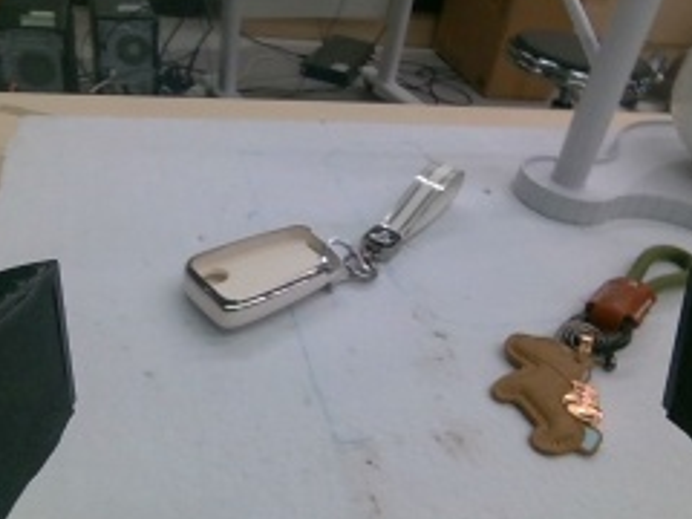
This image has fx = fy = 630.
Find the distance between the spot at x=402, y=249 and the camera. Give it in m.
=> 0.320 m
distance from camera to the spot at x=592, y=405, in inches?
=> 9.7 in
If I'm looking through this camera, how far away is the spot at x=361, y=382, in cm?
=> 24.2 cm
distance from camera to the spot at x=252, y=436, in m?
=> 0.213 m
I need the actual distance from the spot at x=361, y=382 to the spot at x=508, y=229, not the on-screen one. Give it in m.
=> 0.155 m
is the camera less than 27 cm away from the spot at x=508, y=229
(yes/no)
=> no
